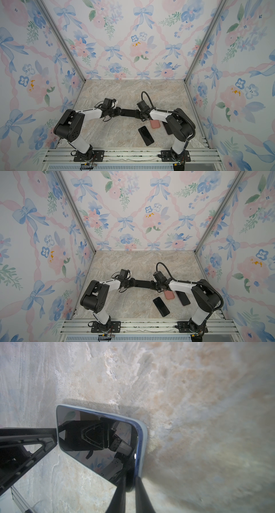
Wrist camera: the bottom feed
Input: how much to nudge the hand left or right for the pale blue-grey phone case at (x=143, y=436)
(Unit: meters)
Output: Just about 0.014m right.
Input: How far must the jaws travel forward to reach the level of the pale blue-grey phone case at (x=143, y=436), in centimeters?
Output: The pale blue-grey phone case at (x=143, y=436): 1.6cm.
